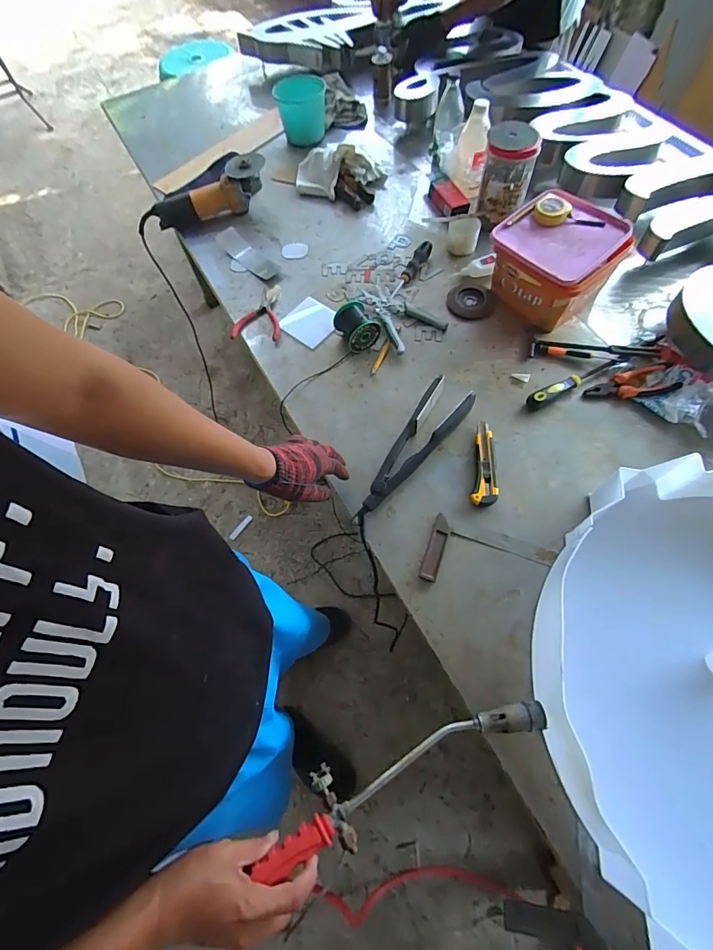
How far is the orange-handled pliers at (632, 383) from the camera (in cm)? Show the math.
Opposite edges: (582, 397), (681, 381)
Actual span parallel to the image plane ≈ 18.1 cm
Apparent span = sqrt((681 - 582)^2 + (397 - 381)^2) = 100 px
Focal length ≈ 430 px
Depth = focal length * actual span / apparent span = 430 * 18.1 / 100 = 77.8 cm
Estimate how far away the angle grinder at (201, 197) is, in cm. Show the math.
Opposite edges: (143, 238), (265, 161)
Actual span parallel to the image plane ≈ 34.5 cm
Apparent span = sqrt((265 - 143)^2 + (238 - 161)^2) = 144 px
Depth = focal length * actual span / apparent span = 430 * 34.5 / 144 = 103.0 cm
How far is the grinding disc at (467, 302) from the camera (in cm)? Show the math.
Opposite edges: (445, 302), (496, 302)
Actual span parallel to the image plane ≈ 10.5 cm
Apparent span = 496 - 445 = 51 px
Depth = focal length * actual span / apparent span = 430 * 10.5 / 51 = 88.5 cm
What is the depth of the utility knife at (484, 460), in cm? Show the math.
Opposite edges: (486, 423), (479, 507)
Actual span parallel to the image plane ≈ 14.5 cm
Apparent span = sqrt((486 - 479)^2 + (507 - 423)^2) = 84 px
Depth = focal length * actual span / apparent span = 430 * 14.5 / 84 = 74.2 cm
